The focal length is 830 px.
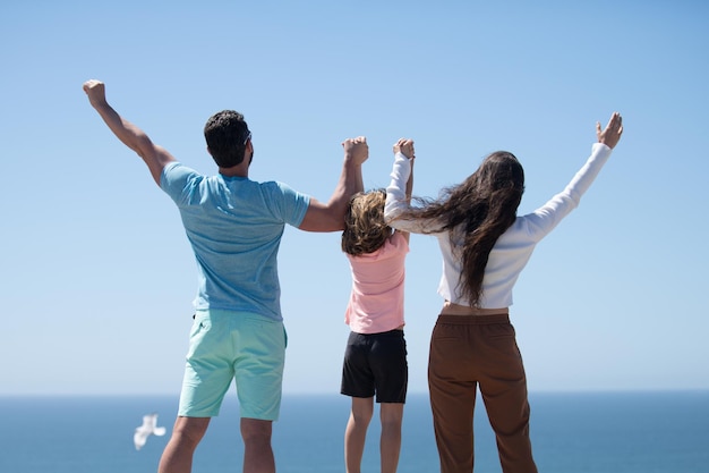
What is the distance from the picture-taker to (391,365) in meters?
5.12

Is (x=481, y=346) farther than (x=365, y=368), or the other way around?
(x=365, y=368)

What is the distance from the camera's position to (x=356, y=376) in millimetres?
5297

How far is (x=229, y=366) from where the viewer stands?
14.8 ft

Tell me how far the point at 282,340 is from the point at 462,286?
3.35 feet

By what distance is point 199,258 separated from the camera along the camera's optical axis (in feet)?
15.3

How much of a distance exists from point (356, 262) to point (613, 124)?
1.75 m

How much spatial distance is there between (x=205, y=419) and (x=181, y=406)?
0.18m

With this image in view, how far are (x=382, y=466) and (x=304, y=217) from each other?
165cm

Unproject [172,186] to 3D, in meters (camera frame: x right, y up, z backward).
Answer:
(-1.03, 0.28, -4.70)

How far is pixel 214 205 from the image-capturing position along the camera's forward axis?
4555 mm

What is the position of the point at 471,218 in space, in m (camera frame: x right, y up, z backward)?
(0.62, 0.10, -4.39)

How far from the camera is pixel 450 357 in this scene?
4.41 meters

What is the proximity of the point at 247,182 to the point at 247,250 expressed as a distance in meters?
0.38

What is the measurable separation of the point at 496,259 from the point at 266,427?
4.93ft

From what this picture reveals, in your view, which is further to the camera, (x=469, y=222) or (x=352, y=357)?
(x=352, y=357)

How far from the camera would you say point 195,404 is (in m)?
4.43

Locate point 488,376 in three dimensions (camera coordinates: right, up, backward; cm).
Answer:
(71, -74, -438)

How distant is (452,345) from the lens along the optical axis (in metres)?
4.41

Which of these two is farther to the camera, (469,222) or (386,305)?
(386,305)

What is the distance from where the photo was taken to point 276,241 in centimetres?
464
